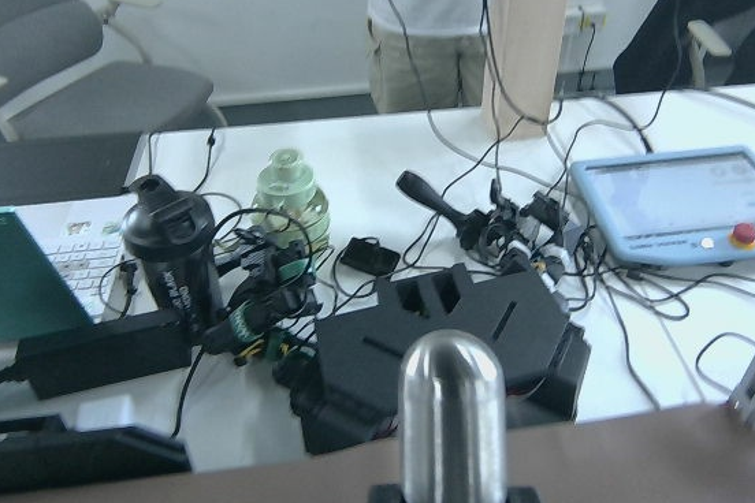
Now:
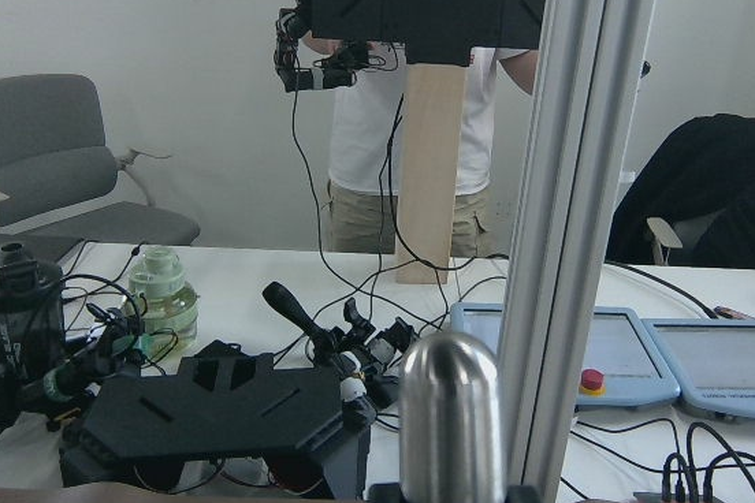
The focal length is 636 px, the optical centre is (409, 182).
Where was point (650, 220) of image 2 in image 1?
[692, 25]
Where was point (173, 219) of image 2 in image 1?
[180, 75]
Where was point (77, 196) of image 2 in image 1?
[65, 61]
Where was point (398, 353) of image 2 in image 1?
[544, 229]
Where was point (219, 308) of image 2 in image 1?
[330, 196]
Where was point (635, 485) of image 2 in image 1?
out of view
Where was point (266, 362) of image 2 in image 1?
[462, 275]
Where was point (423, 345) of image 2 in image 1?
moved
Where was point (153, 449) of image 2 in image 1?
hidden
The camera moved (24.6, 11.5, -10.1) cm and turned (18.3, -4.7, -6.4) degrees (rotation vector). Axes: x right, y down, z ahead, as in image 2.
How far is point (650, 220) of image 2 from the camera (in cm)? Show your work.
Match in image 1: (692, 25)
Lens distortion: small
Without the rotation = (692, 25) rotated by (-18.3, 4.7, 6.4) degrees = (756, 265)
Disparity in x = 756 - 650 = 106 px
Pixels from centre = 756 - 409 = 347 px
Depth = (focal length · move right - pixels from centre · move ahead) / disparity = (636 · 24.6 - 347 · (-10.1)) / 106 = (15645.6 - (-3504.7)) / 106 = 19150.3 / 106 = 180.7 cm
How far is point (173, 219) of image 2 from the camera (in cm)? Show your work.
Match in image 1: (180, 75)
Lens distortion: small
Without the rotation = (180, 75) rotated by (-18.3, 4.7, 6.4) degrees = (241, 258)
Disparity in x = 241 - 173 = 68 px
Pixels from centre = 241 - 409 = -168 px
Depth = (focal length · move right - pixels from centre · move ahead) / disparity = (636 · 24.6 - (-168) · (-10.1)) / 68 = (15645.6 - 1696.8) / 68 = 13948.8 / 68 = 205.1 cm
